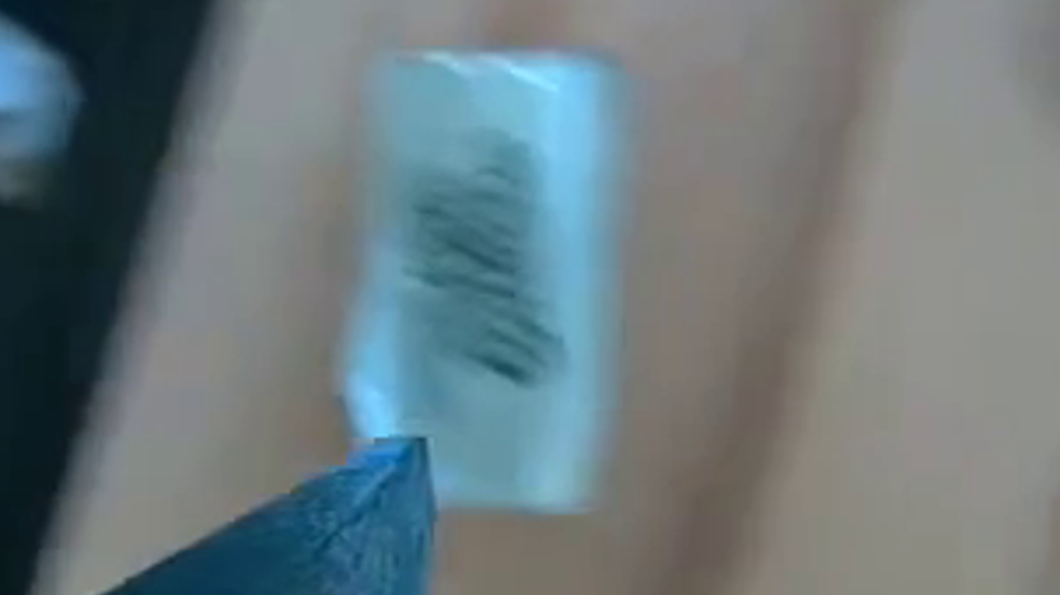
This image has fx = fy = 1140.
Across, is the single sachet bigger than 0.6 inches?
Yes
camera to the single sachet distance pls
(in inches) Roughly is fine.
6
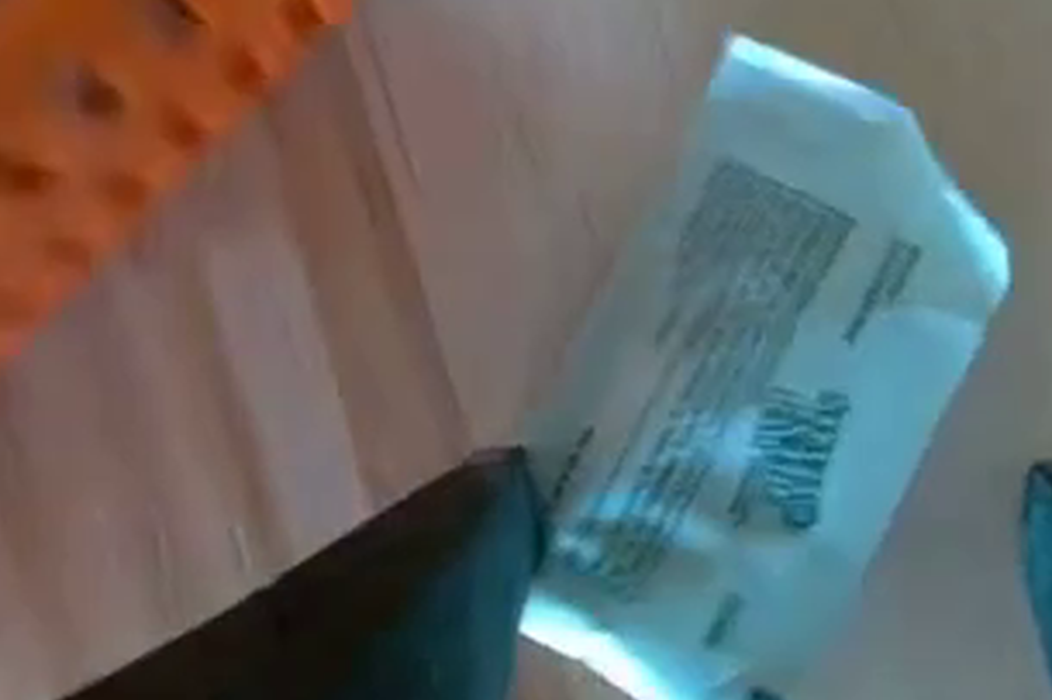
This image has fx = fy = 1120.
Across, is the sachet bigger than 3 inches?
No
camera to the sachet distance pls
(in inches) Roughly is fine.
4
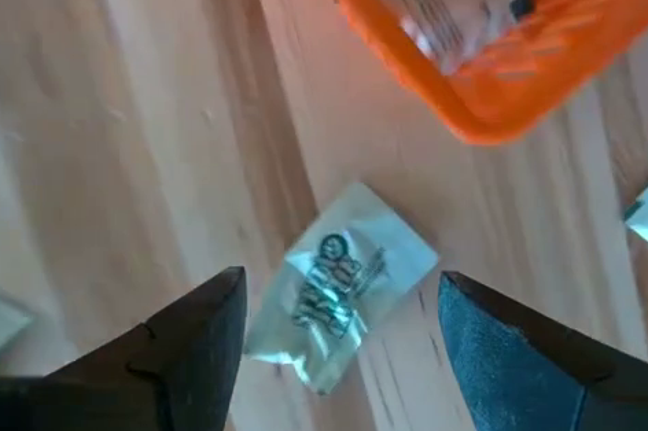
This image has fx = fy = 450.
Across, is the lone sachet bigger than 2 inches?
No
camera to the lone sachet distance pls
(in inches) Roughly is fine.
5
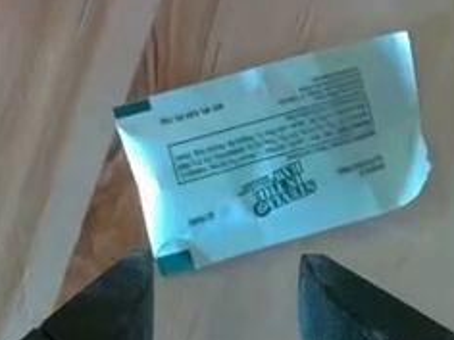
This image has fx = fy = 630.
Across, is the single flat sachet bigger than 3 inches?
No
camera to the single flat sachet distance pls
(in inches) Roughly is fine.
5
